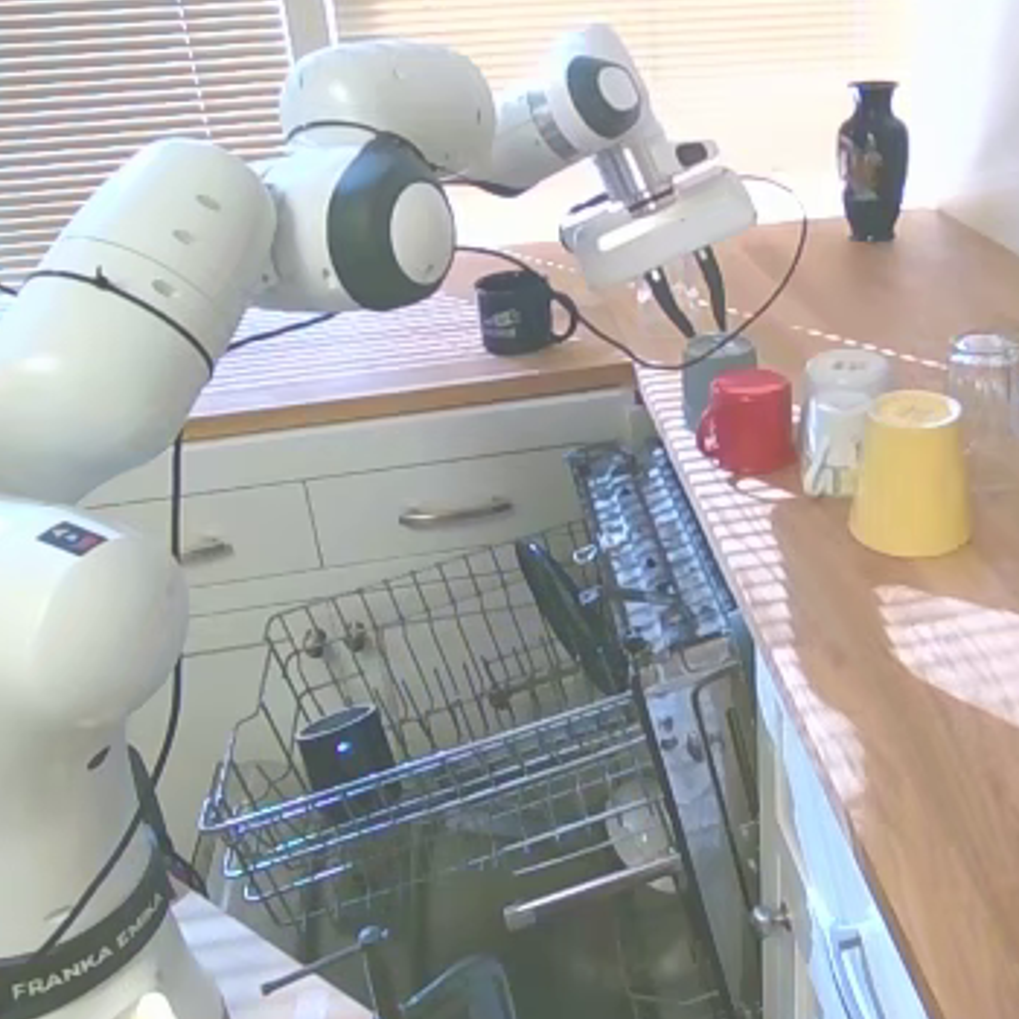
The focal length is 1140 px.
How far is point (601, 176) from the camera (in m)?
1.185
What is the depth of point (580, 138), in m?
1.084
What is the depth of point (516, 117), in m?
1.093
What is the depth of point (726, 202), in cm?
119.3
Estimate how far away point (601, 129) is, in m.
1.082
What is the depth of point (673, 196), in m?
1.193
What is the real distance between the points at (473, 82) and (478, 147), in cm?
5.0
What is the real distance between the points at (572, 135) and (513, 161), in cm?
7.0
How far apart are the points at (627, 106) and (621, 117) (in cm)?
2.0
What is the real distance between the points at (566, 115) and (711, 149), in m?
0.173
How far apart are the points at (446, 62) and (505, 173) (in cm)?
25.5
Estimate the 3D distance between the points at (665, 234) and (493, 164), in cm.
19.6
